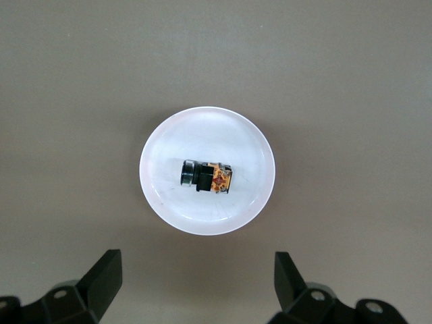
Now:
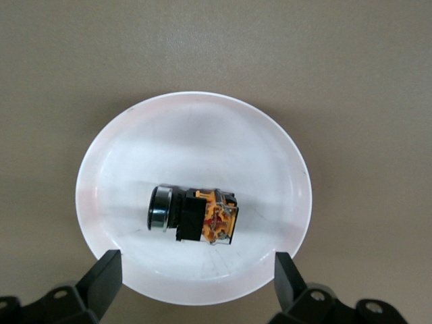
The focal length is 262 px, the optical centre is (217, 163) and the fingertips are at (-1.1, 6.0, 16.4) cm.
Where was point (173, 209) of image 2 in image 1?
[195, 172]
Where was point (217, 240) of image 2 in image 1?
[219, 191]
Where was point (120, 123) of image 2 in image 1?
[166, 124]
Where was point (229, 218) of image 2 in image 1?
[226, 177]
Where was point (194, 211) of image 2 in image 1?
[207, 173]
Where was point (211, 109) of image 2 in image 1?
[217, 117]
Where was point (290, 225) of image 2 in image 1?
[263, 185]
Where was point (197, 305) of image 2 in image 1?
[208, 235]
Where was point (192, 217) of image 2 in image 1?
[205, 177]
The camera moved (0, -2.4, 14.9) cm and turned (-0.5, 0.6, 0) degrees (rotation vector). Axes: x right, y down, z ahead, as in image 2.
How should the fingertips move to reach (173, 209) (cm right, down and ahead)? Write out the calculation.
Match in image 1: (195, 172)
Lens distortion: small
Without the rotation = (195, 172) rotated by (0.5, -0.6, 0) degrees = (192, 170)
Shift in y = 170 - 209 = -39 px
Pixels from centre = 170 - 163 = 7 px
Depth = (focal length * move down - pixels from centre * move ahead) / shift = (262 * (-2.4) - 7 * 14.9) / (-39) = (-628.8 - 104.3) / (-39) = -733.1 / (-39) = 18.8 cm
Right of the camera = (x - centre x) * depth / focal length = (173 - 217) * 18.8 / 262 = -3.2 cm
Down from the camera = (y - centre y) * depth / focal length = (209 - 163) * 18.8 / 262 = 3.3 cm
Offset = (right, down, depth) - fingertips = (-3.2, 3.3, 18.8) - (-1.1, 6.0, 16.4) = (-2.1, -2.7, 2.4) cm
Between the fingers? no
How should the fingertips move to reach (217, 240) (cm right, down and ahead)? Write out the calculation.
Match in image 1: (219, 191)
Lens distortion: small
Without the rotation = (219, 191) rotated by (0.5, -0.6, 0) degrees = (216, 189)
Shift in y = 189 - 240 = -51 px
Pixels from centre = 189 - 163 = 26 px
Depth = (focal length * move down - pixels from centre * move ahead) / shift = (262 * (-2.4) - 26 * 14.9) / (-51) = (-628.8 - 387.4) / (-51) = -1016.2 / (-51) = 19.9 cm
Right of the camera = (x - centre x) * depth / focal length = (217 - 217) * 19.9 / 262 = 0.0 cm
Down from the camera = (y - centre y) * depth / focal length = (240 - 163) * 19.9 / 262 = 5.8 cm
Offset = (right, down, depth) - fingertips = (0.0, 5.8, 19.9) - (-1.1, 6.0, 16.4) = (1.1, -0.2, 3.5) cm
Between the fingers? no
